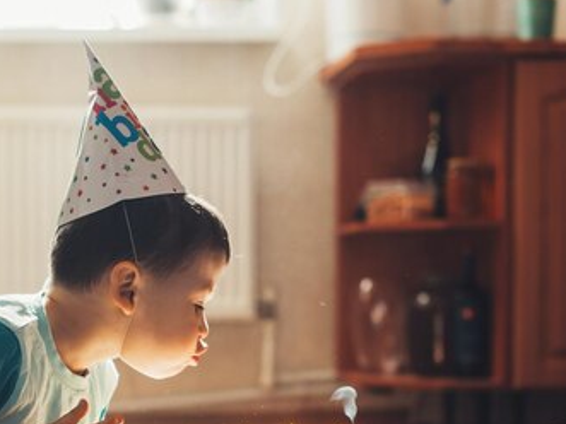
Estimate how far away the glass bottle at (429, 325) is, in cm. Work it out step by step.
Opposite edges: (428, 276), (428, 375)
Physical span ≈ 21.1 cm
Span in pixels = 375 − 276 = 99 px
Focal length ≈ 1310 px
Distance = focal length × physical span ÷ span in pixels = 1310 × 21.1 ÷ 99 = 279.2 cm
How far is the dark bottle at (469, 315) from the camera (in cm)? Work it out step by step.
Opposite edges: (469, 253), (469, 377)
Physical span ≈ 26.1 cm
Span in pixels = 377 − 253 = 124 px
Distance = focal length × physical span ÷ span in pixels = 1310 × 26.1 ÷ 124 = 275.7 cm
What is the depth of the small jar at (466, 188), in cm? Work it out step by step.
Opposite edges: (470, 157), (470, 220)
Physical span ≈ 13.2 cm
Span in pixels = 220 − 157 = 63 px
Distance = focal length × physical span ÷ span in pixels = 1310 × 13.2 ÷ 63 = 274.5 cm
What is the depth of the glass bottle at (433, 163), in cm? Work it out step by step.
Opposite edges: (440, 96), (434, 214)
Physical span ≈ 26.4 cm
Span in pixels = √((440 − 434)² + (214 − 96)²) = 118 px
Distance = focal length × physical span ÷ span in pixels = 1310 × 26.4 ÷ 118 = 293.1 cm
